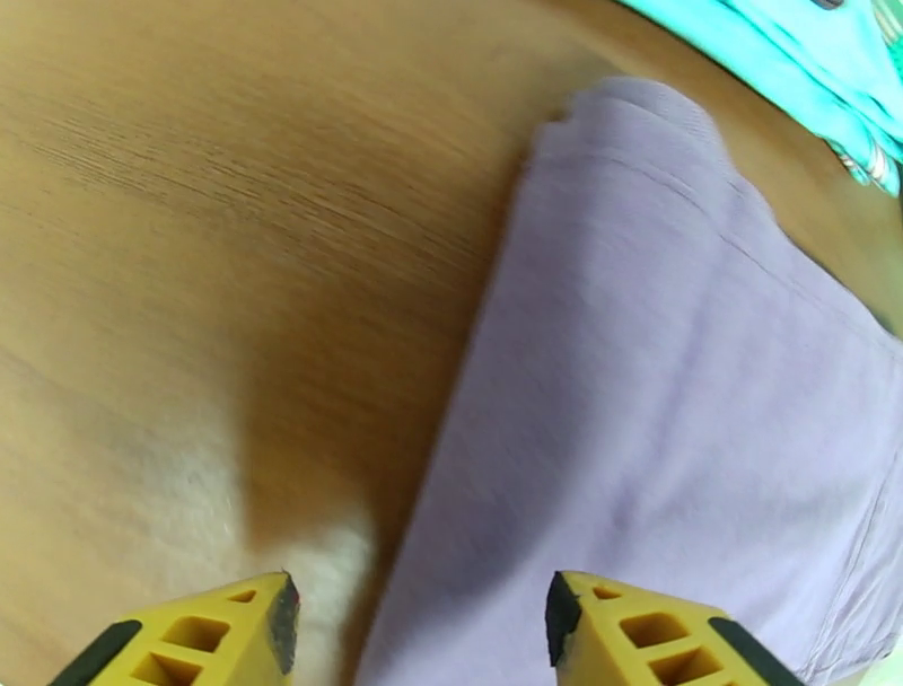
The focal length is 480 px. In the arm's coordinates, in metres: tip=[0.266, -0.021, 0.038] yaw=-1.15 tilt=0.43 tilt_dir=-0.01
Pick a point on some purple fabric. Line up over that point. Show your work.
Purple fabric: at (675, 418)
Going straight down, the gripper lands at: (419, 533)
Offset right in the image ≈ 0.075 m
Offset up in the image ≈ 0.028 m
Image right, in the arm's axes = (cos(yaw), sin(yaw)) = (cos(-1.15), sin(-1.15)) = (0.408, -0.913)
Image up, in the arm's axes = (-sin(yaw), cos(yaw)) = (0.913, 0.408)
Move = offset right × image right + offset up × image up = 0.075 × (0.408, -0.913) + 0.028 × (0.913, 0.408) = (0.056, -0.057) m
New position = tip + move = (0.266, -0.021) + (0.056, -0.057) = (0.322, -0.078) m
Length of the move = √(0.056² + (-0.057)²) = 0.080 m
Lined up before moving (within 0.02 m)? 0.080 ≥ 0.02, so no
